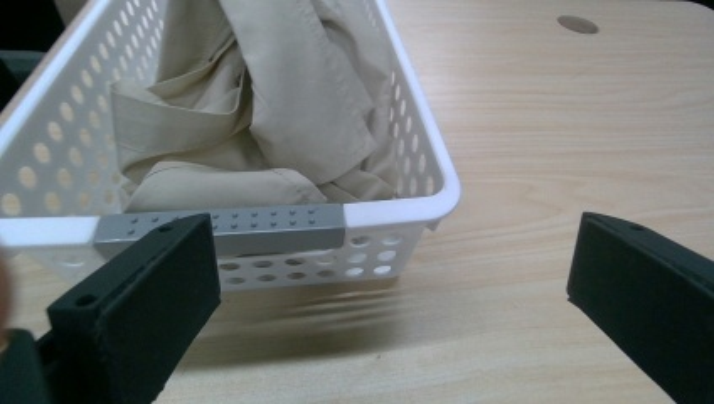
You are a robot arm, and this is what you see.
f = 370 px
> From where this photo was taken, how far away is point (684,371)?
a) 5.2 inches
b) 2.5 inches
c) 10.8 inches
b) 2.5 inches
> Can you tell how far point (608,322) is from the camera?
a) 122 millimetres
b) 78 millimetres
b) 78 millimetres
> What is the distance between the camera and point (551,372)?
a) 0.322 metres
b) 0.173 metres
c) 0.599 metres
b) 0.173 metres
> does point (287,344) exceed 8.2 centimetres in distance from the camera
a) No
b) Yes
b) Yes
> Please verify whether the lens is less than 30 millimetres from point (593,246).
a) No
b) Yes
a) No
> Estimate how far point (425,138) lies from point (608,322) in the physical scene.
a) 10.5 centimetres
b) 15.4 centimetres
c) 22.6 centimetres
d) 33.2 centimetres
a) 10.5 centimetres
